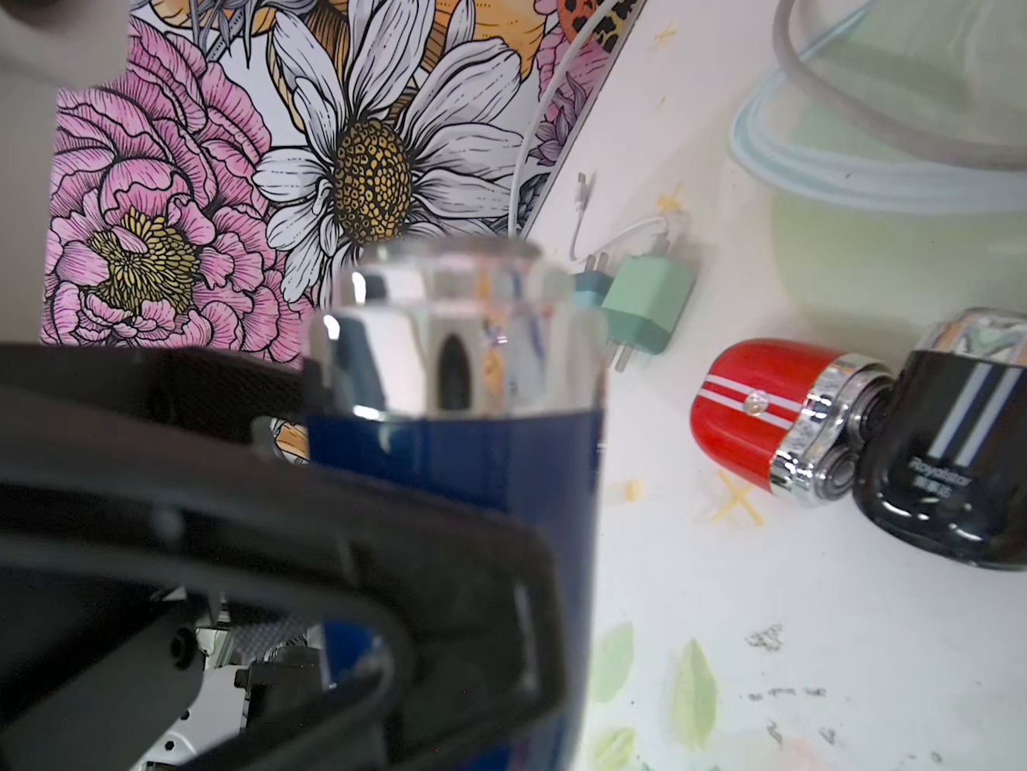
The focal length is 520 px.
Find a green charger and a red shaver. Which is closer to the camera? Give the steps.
Green charger: pixel (652, 281), depth ~ 29.2 cm
Red shaver: pixel (791, 400), depth ~ 20.1 cm
Depths: 20.1 < 29.2
Closer: red shaver
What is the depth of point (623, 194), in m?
0.367
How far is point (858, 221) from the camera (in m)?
0.225
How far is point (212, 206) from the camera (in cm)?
46.3
